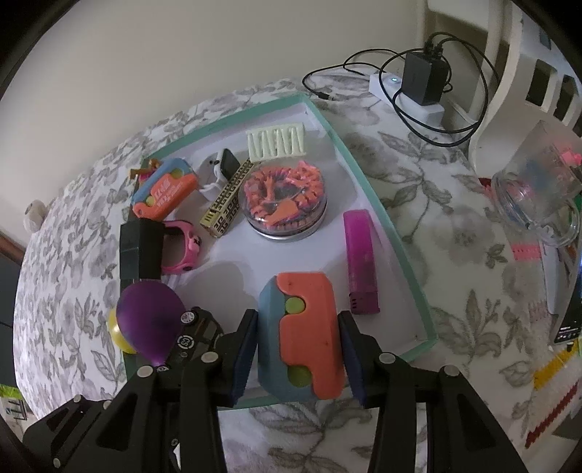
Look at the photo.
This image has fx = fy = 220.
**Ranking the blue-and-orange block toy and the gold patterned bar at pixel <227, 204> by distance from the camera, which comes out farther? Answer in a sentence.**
The gold patterned bar lies farther out.

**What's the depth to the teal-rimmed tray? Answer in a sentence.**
It's 16.4 cm away.

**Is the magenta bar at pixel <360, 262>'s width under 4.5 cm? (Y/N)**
Y

